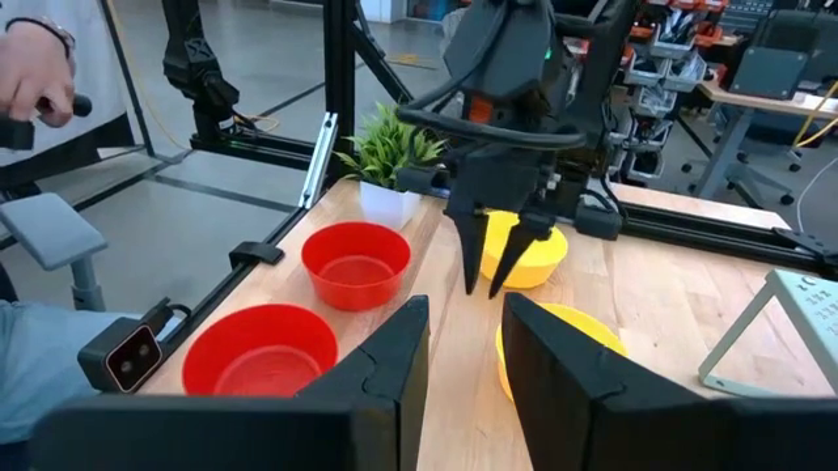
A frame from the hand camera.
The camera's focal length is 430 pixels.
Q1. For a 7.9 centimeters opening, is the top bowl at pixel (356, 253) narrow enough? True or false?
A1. false

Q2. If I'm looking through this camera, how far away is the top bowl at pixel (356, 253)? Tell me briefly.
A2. I'd say 52.3 centimeters.

